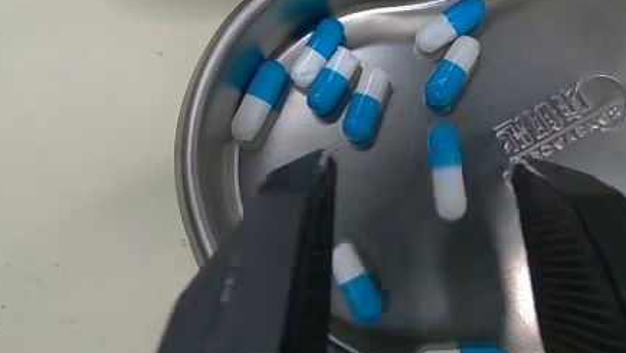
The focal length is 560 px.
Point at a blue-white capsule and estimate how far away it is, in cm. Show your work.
Position in the image: (321, 45)
Edges: (295, 82), (339, 21)
Size in the image = √((339 - 295)² + (82 - 21)²) = 75 px
Physical size ≈ 1.9 cm
Depth = focal length · physical size / size in the image = 560 · 1.9 / 75 = 14.2 cm
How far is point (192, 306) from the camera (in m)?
0.06
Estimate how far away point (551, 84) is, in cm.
15.0
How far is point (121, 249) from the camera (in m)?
0.14
